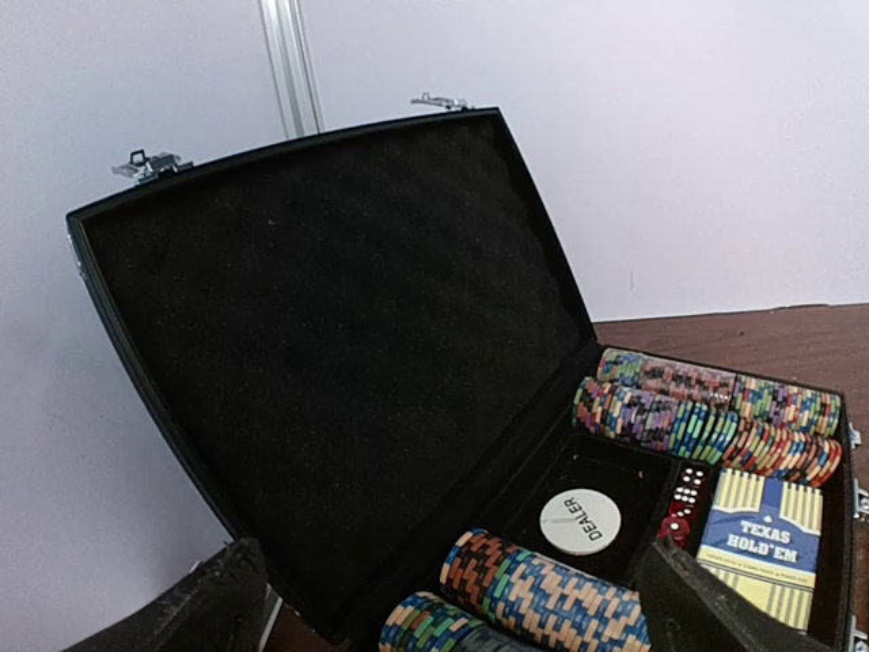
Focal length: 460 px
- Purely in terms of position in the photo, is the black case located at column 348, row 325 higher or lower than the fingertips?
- Higher.
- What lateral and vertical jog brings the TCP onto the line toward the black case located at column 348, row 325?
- Left 49 millimeters; up 5 millimeters.
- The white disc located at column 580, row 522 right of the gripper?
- Yes.
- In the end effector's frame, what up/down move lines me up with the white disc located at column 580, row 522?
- Down 108 millimeters.
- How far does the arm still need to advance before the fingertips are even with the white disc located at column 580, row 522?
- 112 millimeters.
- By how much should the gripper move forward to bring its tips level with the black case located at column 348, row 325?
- 129 millimeters.
